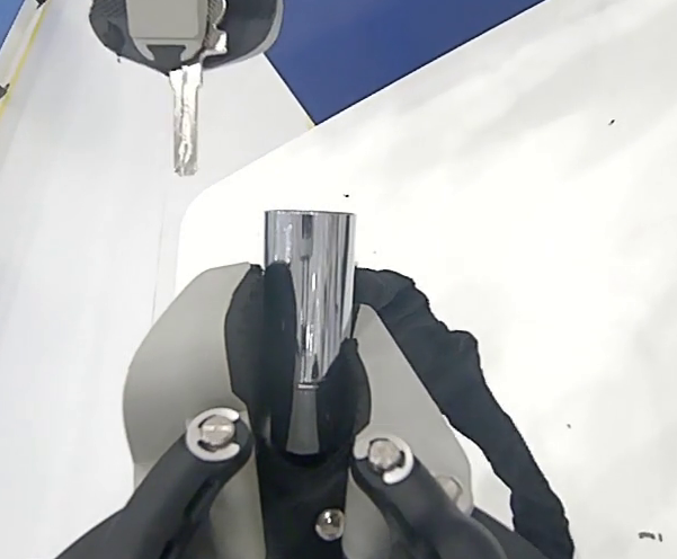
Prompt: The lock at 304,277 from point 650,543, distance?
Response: Estimated: 307 mm.

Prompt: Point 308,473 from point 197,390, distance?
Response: Estimated: 31 mm.

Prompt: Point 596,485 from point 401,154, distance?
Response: Estimated: 369 mm.

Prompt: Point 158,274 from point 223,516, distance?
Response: Estimated: 1786 mm.

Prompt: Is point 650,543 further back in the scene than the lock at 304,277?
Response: Yes.

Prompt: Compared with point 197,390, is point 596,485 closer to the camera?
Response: No.

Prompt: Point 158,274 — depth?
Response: About 1768 mm from the camera.

